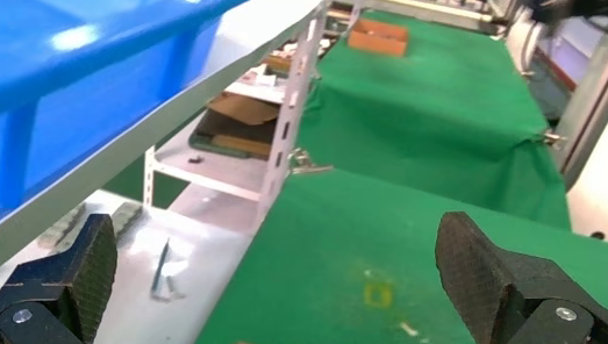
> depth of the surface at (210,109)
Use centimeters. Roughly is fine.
201 cm
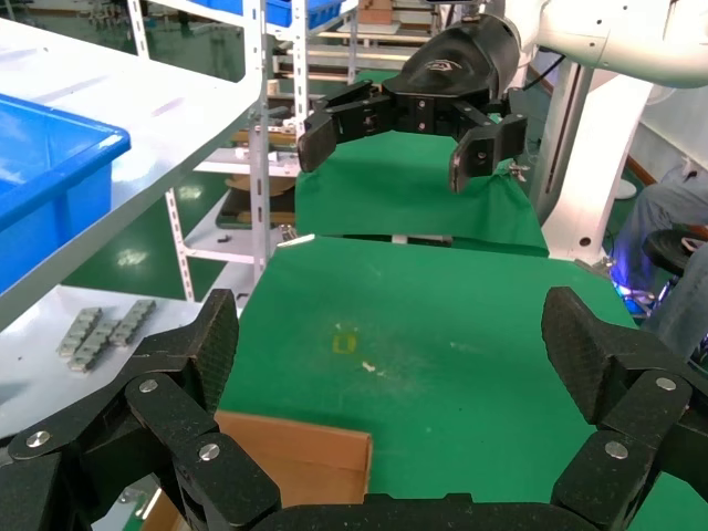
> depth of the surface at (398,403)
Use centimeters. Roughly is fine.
59 cm
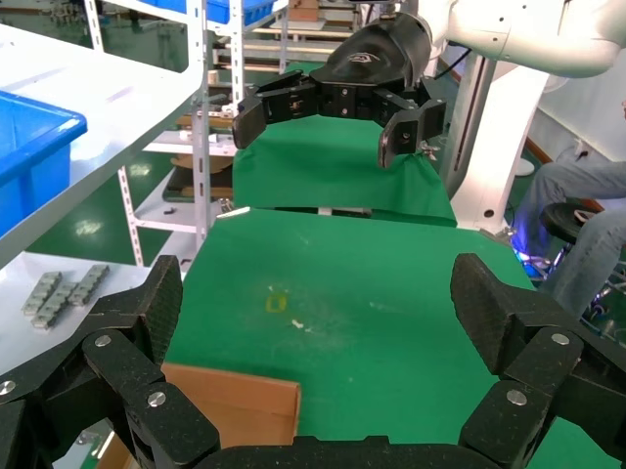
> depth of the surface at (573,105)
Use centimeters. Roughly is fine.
336 cm
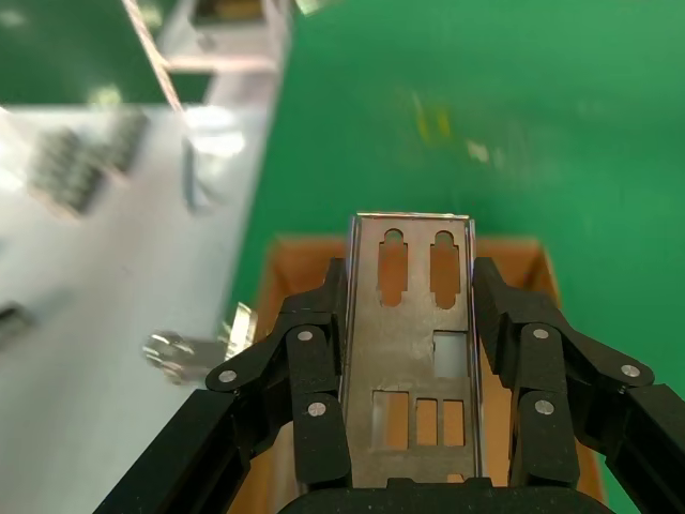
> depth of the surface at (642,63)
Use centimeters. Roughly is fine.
50 cm
